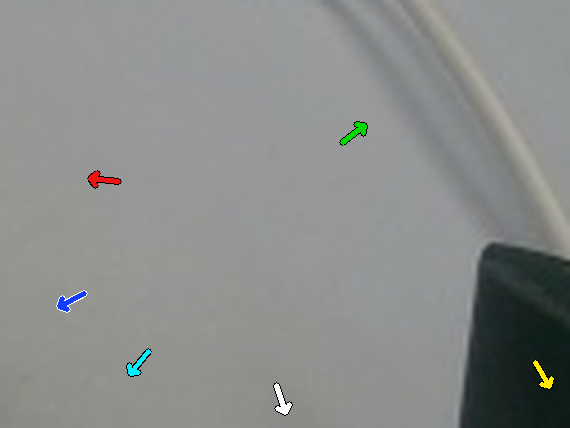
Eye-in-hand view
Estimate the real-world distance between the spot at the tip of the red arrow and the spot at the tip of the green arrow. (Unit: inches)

About 3.1 in

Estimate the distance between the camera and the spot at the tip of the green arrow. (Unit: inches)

About 10.6 in

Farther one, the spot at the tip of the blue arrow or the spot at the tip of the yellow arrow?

The spot at the tip of the blue arrow

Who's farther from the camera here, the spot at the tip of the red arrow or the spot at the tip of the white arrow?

The spot at the tip of the red arrow

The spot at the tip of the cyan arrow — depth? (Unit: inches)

About 7.6 in

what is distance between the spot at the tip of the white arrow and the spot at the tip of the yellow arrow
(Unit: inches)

About 4.1 in

